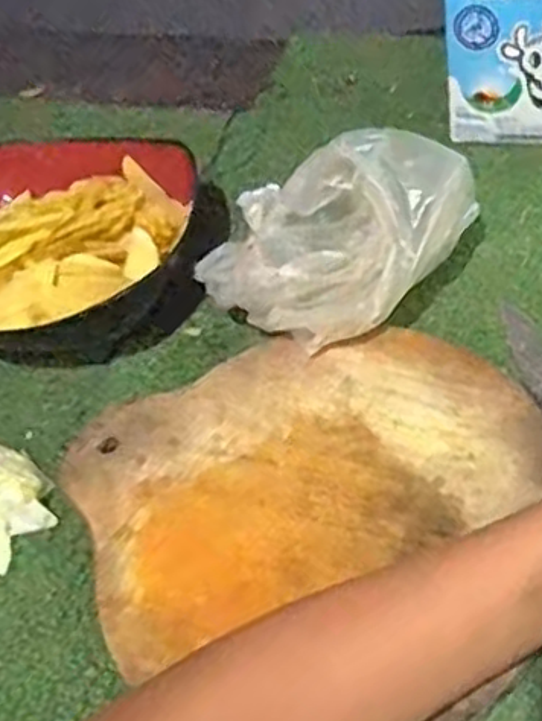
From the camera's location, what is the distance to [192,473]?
468 millimetres

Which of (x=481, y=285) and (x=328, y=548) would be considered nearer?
(x=328, y=548)

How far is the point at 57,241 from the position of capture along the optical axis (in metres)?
0.574

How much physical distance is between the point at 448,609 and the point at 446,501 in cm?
10.3

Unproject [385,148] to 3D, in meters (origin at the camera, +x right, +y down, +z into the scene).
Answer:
(0.068, -0.124, 0.496)

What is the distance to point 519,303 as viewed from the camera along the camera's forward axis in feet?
1.684

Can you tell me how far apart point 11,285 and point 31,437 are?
9.3 centimetres

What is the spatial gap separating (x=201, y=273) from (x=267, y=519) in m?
0.181

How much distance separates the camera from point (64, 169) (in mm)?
614

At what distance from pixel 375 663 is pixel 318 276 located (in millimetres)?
240

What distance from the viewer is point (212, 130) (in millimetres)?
709

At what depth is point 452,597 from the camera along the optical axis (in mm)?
324

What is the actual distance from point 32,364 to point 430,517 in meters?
0.294

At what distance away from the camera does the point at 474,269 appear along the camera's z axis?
0.538m

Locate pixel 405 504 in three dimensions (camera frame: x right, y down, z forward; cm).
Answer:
(6.9, 7.2, 42.6)

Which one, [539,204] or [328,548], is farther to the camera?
[539,204]

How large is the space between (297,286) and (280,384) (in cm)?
5.8

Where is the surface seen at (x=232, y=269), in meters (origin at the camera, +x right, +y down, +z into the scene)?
(-0.022, -0.055, 0.531)

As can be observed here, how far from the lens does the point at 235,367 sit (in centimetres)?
50.0

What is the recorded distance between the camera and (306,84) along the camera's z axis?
2.252 feet
